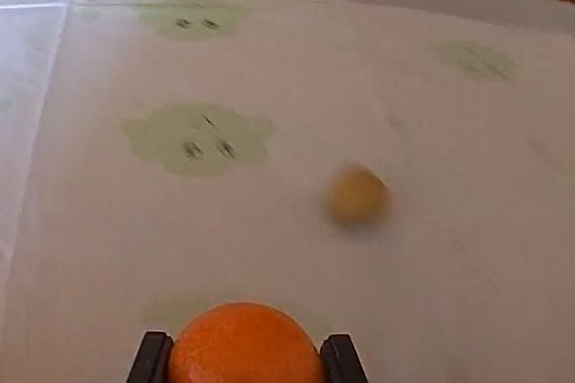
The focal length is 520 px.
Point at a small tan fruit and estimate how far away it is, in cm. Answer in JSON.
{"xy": [359, 197], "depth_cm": 20.6}
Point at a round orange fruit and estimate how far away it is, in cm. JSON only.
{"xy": [246, 374], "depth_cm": 9.5}
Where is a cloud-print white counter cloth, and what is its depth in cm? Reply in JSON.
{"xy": [43, 156], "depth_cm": 21.5}
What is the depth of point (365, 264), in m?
0.207
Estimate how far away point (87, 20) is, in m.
0.275
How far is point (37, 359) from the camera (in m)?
0.164
